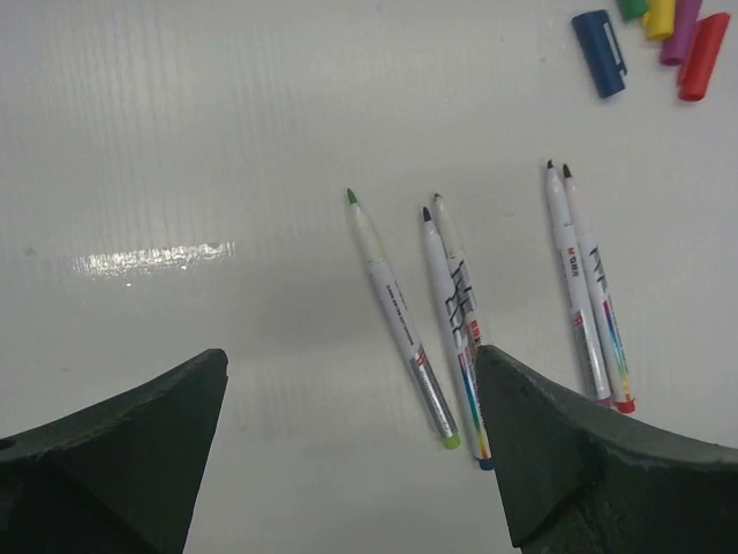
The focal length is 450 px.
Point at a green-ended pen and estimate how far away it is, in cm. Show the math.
Pixel: (381, 271)
Edge pixels: (347, 193), (452, 448)
Span in the image = sqrt((452 - 347)**2 + (448 - 193)**2) = 276 px
True span ~ 13.6 cm
Distance = focal length * true span / span in the image = 450 * 13.6 / 276 = 22.2 cm
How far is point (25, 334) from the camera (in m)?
0.191
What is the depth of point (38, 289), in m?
0.190
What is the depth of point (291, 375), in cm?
21.1
